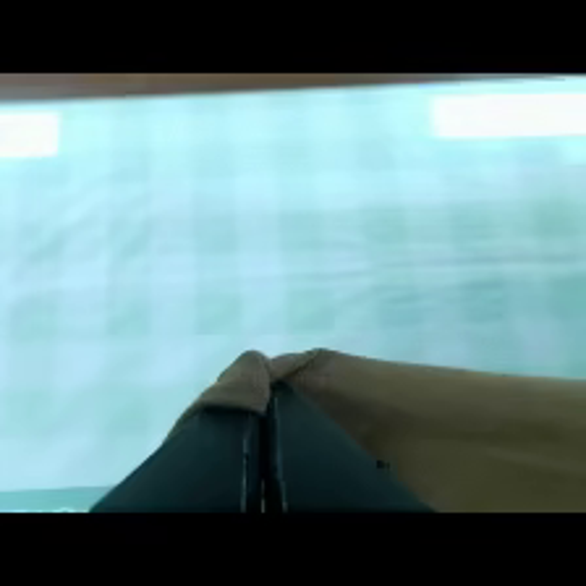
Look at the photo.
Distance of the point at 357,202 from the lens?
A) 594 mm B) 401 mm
A) 594 mm
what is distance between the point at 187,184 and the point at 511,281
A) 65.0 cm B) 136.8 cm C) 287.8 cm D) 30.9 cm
D) 30.9 cm
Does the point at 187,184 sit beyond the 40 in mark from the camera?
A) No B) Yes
A) No
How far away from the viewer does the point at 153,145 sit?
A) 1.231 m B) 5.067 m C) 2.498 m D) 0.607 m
D) 0.607 m
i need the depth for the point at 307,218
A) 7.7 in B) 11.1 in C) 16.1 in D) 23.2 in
D) 23.2 in
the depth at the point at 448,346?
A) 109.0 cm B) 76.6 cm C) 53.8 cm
C) 53.8 cm
